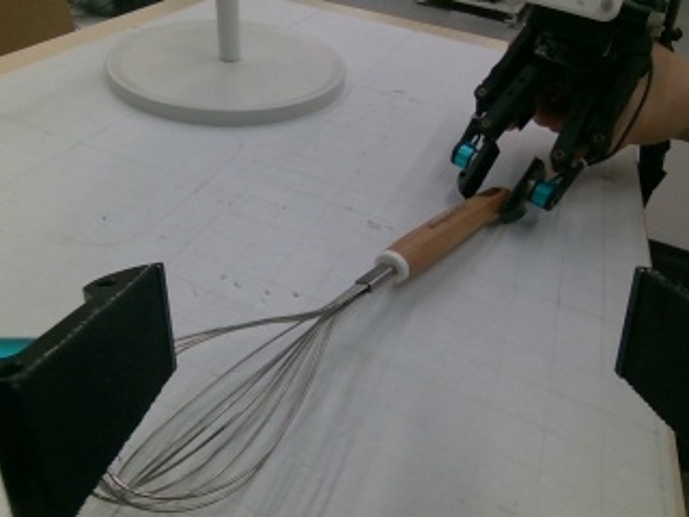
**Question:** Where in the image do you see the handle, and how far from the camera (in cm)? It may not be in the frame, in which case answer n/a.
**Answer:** (442, 231), 26 cm

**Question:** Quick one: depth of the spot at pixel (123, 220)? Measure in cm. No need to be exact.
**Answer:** 27 cm.

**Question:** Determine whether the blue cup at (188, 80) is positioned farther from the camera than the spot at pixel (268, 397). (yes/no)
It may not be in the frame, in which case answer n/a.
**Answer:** n/a

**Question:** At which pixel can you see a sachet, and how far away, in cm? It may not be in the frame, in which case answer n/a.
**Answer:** n/a

